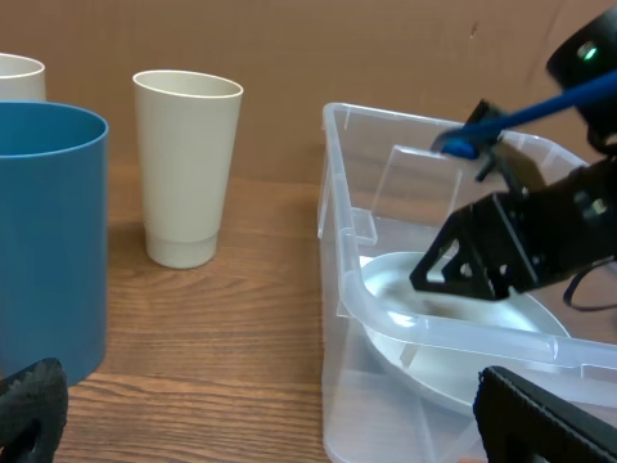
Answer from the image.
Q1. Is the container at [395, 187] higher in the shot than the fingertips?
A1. Yes

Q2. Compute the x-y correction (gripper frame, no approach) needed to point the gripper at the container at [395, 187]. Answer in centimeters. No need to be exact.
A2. Right 14 centimeters; down 10 centimeters

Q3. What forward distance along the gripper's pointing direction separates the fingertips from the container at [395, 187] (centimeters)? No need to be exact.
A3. Around 41 centimeters

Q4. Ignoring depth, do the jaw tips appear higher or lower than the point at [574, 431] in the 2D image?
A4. Higher

